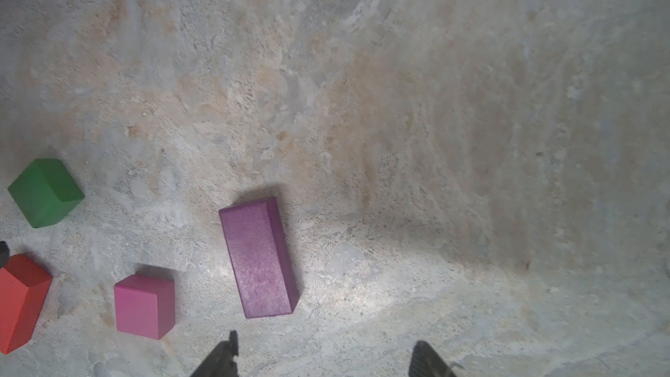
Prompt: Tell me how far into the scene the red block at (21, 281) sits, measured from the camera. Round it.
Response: Depth: 7 inches.

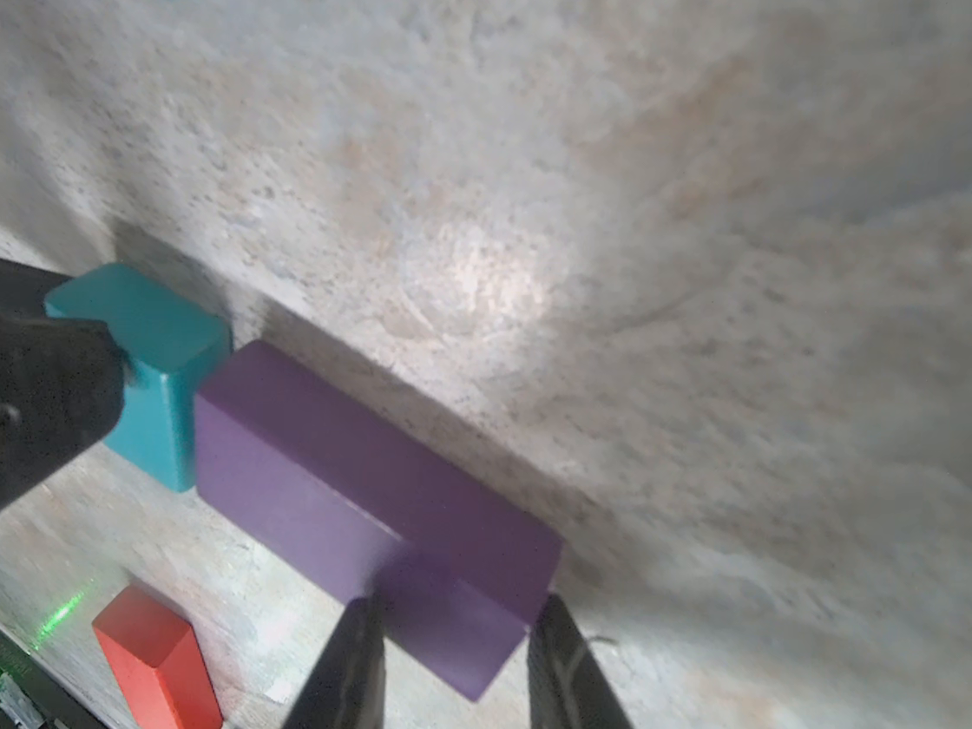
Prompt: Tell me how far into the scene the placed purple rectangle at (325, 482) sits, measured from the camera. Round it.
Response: Depth: 4 inches.

